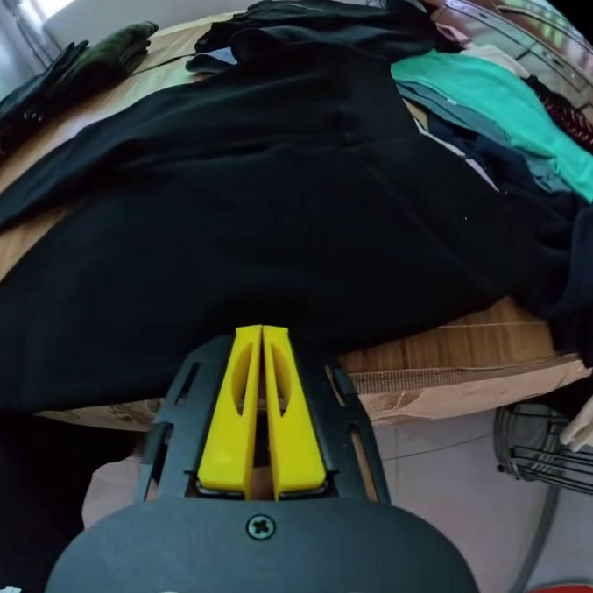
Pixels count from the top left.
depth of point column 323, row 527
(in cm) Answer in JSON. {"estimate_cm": 3.7}
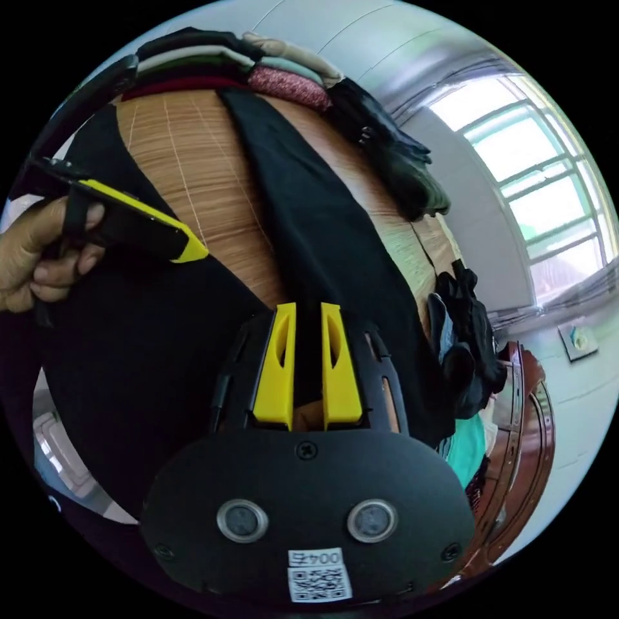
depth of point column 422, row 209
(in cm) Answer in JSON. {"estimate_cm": 44.5}
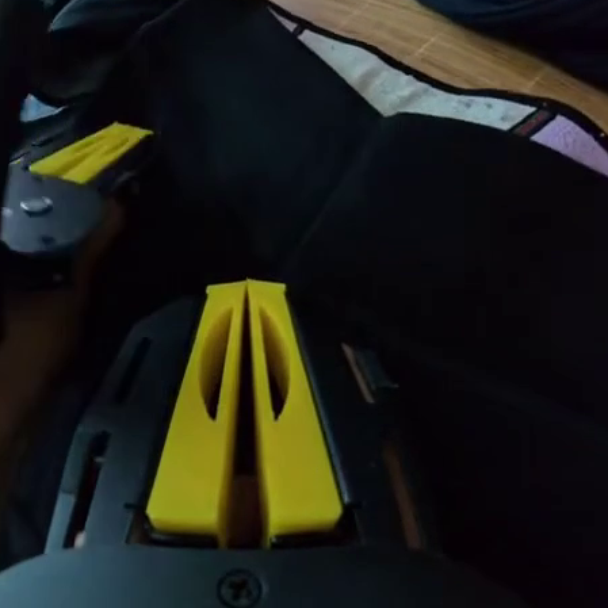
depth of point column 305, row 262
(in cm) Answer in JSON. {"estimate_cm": 18.3}
